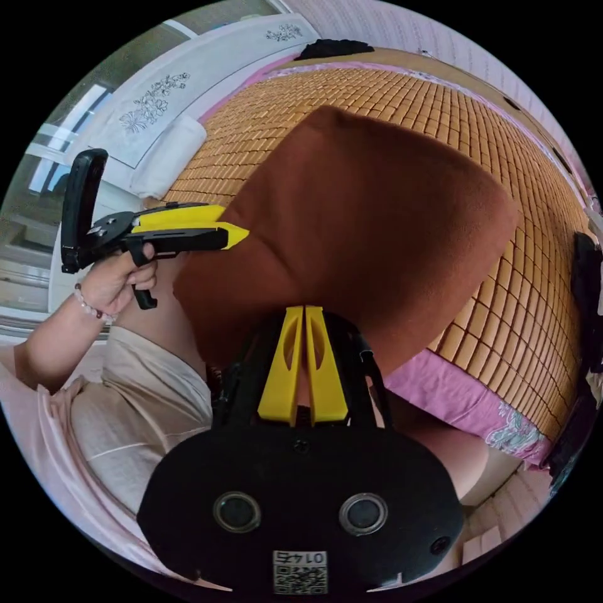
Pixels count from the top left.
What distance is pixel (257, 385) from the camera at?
Around 6.9 cm.
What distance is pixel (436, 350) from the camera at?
Around 15.6 cm.
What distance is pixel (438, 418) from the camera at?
Around 17.1 cm.
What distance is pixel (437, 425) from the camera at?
Around 16.8 cm.
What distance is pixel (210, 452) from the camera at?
Around 4.0 cm.
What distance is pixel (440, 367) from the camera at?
Around 15.4 cm.
